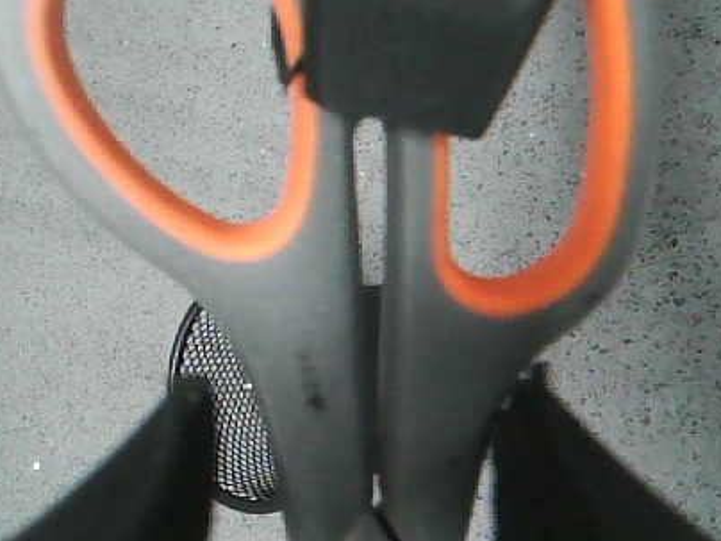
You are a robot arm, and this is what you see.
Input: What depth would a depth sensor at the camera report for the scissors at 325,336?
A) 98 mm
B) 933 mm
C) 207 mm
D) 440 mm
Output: A
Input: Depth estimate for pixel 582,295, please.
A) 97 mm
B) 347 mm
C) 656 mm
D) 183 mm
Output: A
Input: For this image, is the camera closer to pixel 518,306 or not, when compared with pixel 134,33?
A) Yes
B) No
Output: A
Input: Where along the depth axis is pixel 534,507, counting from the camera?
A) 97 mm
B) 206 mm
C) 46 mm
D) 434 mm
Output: A
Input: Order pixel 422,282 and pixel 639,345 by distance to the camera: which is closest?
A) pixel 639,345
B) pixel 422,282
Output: B
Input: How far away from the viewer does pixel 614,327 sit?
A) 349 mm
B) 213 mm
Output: A
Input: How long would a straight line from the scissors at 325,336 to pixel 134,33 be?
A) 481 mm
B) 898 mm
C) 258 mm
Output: A
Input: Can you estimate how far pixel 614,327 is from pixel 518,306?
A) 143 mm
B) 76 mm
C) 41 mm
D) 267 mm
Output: D
